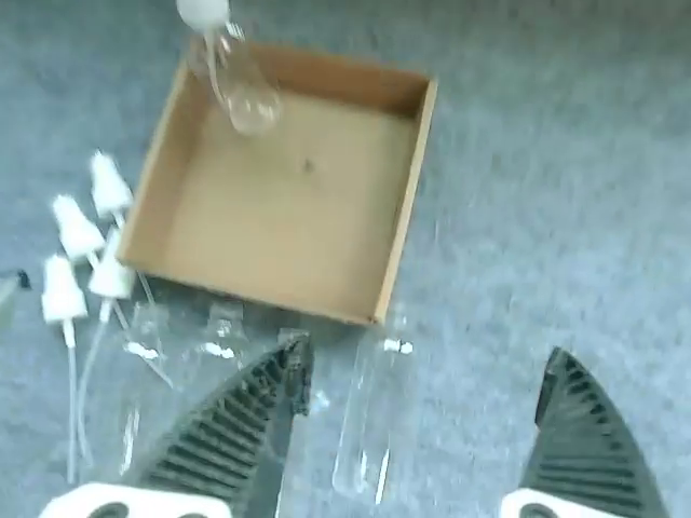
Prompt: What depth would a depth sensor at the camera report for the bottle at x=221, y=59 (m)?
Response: 0.248 m.

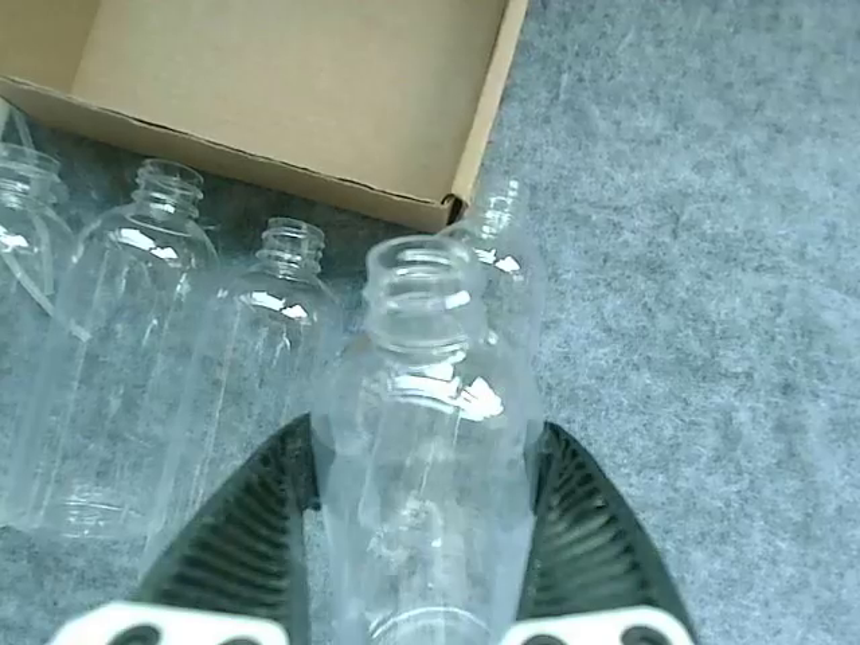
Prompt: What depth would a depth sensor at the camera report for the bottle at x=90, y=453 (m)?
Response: 0.196 m.

